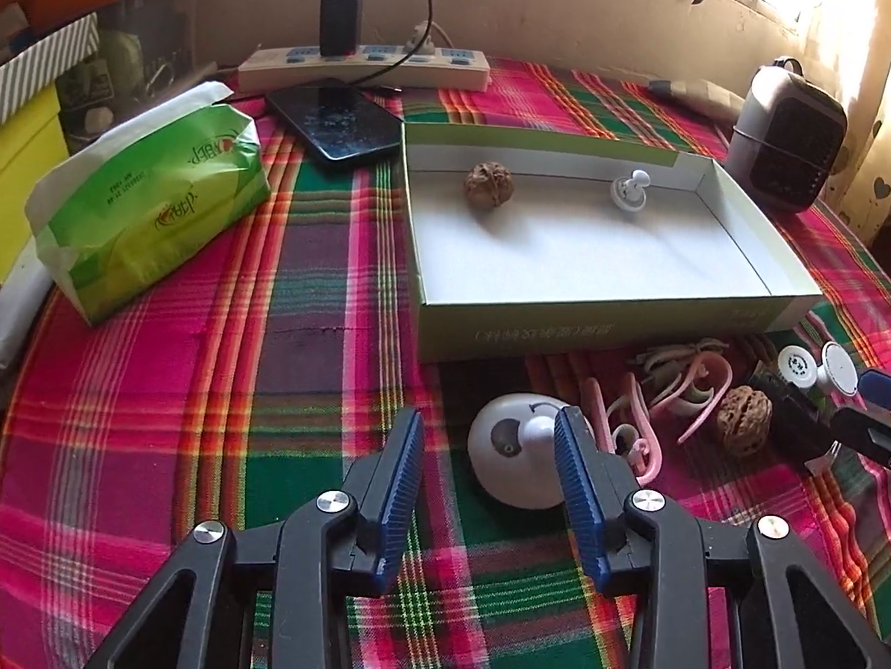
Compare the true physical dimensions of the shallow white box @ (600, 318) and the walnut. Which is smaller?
walnut
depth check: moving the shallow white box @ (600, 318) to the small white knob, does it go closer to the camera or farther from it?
farther
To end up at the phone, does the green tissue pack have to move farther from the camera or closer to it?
farther
